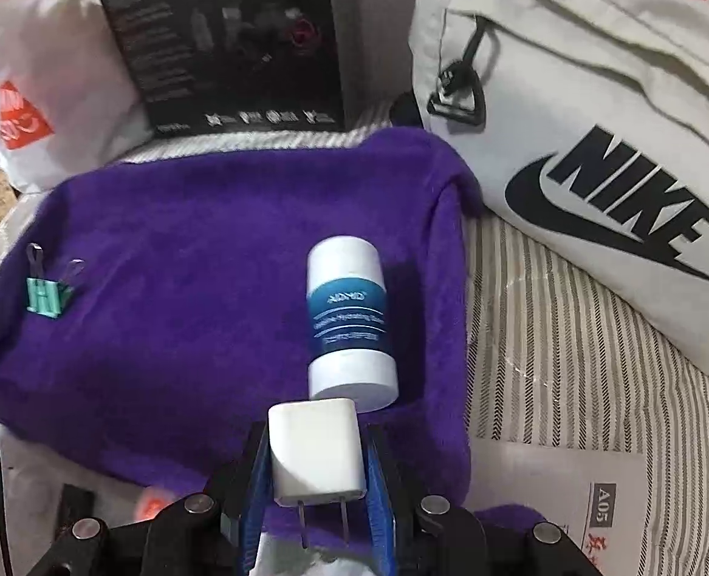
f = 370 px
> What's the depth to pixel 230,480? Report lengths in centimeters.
Approximately 8 cm.
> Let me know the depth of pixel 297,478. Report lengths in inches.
Somewhere near 4 in.
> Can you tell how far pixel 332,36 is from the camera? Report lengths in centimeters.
24 cm or so.
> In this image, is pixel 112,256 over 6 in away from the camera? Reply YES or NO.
YES
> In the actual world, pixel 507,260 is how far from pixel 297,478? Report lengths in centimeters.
Best guess: 18 cm.
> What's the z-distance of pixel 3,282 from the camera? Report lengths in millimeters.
It's roughly 199 mm from the lens.
